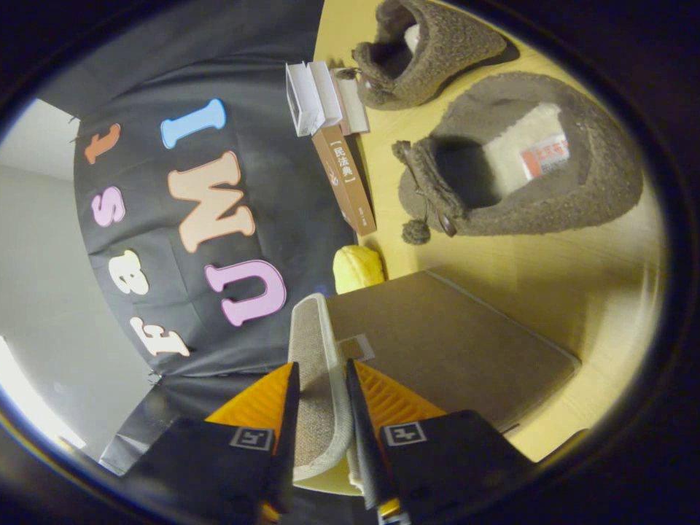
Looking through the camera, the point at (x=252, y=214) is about 79 cm away.
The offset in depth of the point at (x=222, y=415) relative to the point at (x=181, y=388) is -74 cm.
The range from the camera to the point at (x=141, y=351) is 87 cm.
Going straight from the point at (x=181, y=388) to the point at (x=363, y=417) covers 128 cm.
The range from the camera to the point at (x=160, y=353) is 89 cm.
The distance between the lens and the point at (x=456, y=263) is 26 cm.
